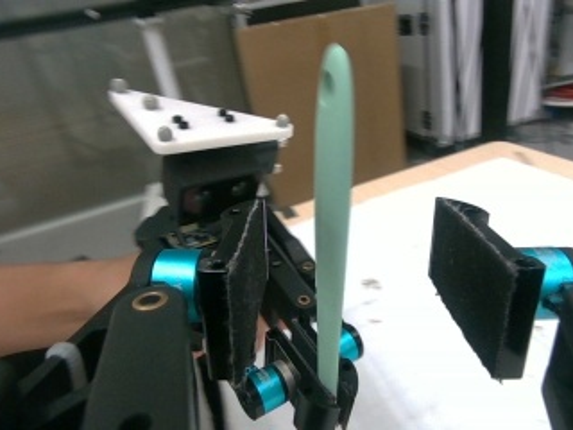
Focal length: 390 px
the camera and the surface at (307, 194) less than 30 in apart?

No

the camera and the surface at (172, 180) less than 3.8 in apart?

No

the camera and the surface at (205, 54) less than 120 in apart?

Yes

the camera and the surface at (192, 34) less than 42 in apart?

No

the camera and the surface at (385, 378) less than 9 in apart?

No

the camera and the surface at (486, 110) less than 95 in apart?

Yes

